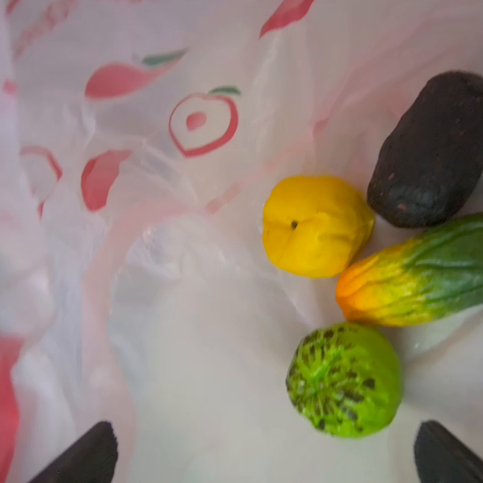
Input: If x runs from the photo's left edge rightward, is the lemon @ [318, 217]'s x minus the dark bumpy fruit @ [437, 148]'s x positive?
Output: no
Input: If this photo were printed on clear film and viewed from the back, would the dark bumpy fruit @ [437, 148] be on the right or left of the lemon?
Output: left
